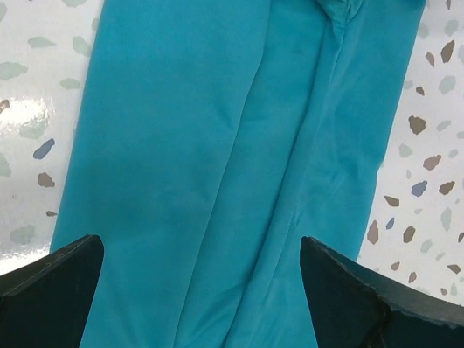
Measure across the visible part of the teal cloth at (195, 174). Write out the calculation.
Real size ≈ 23.1 cm
Opposite edges: (74, 149), (369, 210)
Size in the image = √((369 - 74)² + (210 - 149)²) = 301 px
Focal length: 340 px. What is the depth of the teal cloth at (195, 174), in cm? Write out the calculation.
Depth = focal length × real size / size in the image = 340 × 23.1 / 301 = 26.1 cm
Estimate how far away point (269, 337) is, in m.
0.267
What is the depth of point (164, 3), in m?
0.219
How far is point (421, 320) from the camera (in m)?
0.063
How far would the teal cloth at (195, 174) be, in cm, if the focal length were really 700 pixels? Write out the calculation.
Depth = focal length × real size / size in the image = 700 × 23.1 / 301 = 53.7 cm
